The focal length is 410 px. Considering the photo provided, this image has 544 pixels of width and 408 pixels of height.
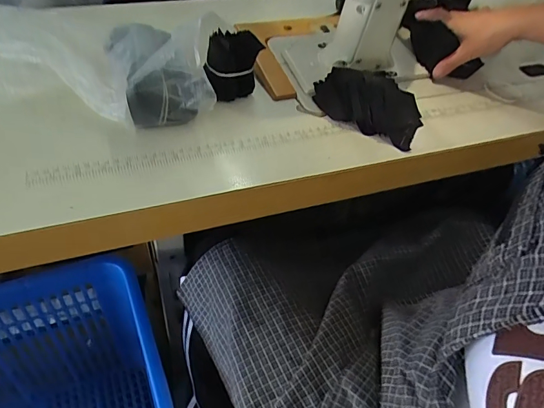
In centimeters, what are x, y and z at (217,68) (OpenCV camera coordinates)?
(-6.7, -16.4, 48.8)

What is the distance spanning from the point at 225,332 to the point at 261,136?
0.23 meters

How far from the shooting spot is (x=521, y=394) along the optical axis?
0.19 m

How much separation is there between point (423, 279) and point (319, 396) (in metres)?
0.28

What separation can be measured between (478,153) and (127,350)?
62.9 centimetres

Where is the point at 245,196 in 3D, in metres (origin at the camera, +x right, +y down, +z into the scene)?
(-0.027, -0.008, 0.414)

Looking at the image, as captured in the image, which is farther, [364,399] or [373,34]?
[373,34]

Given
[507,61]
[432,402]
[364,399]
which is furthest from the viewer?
[507,61]

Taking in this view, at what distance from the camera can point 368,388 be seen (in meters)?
0.39

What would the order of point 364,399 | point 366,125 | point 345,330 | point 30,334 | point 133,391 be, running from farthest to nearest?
1. point 133,391
2. point 30,334
3. point 366,125
4. point 345,330
5. point 364,399

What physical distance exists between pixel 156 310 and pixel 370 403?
0.92m

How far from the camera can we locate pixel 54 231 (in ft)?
1.17

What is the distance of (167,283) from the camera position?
65.0 centimetres

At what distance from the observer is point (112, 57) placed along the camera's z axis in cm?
48.0

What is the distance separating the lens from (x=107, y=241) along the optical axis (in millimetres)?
388

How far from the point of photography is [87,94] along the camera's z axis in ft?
1.50

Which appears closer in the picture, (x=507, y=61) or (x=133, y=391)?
(x=507, y=61)

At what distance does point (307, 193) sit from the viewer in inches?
17.68

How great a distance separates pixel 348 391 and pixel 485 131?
0.35 metres

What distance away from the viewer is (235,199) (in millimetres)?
411

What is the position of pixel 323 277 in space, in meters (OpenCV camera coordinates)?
(0.071, 0.102, 0.577)

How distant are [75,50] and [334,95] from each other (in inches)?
12.89

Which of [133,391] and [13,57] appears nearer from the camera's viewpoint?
[13,57]
